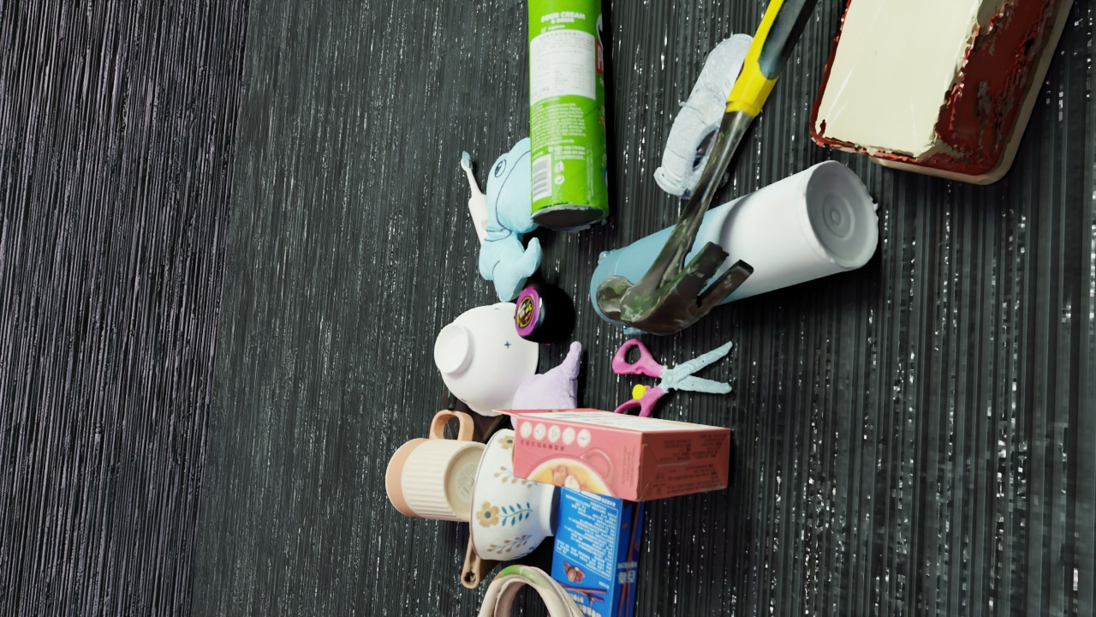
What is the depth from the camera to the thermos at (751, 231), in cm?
53.1
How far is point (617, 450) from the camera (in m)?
0.52
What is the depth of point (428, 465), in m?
0.78
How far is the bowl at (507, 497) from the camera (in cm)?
68.7
